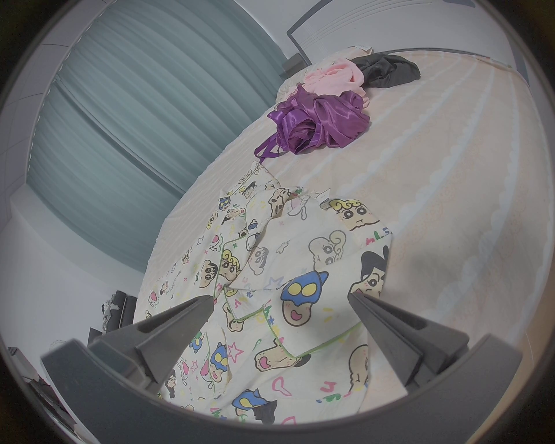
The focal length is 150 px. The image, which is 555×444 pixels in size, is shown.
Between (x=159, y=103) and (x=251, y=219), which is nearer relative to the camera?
(x=251, y=219)

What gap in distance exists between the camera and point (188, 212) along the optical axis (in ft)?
2.267

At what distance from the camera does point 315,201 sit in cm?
17.1

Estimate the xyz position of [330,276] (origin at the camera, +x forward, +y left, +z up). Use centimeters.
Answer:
(11.5, -4.3, -4.3)

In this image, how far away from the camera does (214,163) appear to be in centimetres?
100.6

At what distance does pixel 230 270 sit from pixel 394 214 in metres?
0.223

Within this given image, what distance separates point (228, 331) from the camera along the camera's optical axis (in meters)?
0.157

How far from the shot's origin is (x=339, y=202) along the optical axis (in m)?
0.155

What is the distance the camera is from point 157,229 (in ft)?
5.214

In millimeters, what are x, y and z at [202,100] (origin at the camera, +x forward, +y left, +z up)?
(1033, 664, 1089)

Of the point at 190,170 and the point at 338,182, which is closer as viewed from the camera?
the point at 338,182

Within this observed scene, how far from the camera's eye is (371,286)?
97 mm

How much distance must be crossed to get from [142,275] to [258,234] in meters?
2.770

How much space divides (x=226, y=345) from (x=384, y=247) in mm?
200

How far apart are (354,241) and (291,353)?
108mm

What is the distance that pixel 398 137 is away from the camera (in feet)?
0.538

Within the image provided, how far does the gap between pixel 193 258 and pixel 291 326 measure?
29.5cm

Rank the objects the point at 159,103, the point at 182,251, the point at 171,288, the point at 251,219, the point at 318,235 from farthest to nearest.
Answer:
the point at 159,103 > the point at 182,251 > the point at 171,288 > the point at 251,219 > the point at 318,235

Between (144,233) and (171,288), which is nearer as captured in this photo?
(171,288)

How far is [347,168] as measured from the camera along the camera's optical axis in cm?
19.7

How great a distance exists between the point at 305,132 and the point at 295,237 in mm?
211

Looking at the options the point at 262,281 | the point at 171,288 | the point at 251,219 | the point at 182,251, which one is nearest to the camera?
the point at 262,281

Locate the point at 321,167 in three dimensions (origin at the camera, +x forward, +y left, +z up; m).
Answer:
(0.232, -0.073, 0.090)
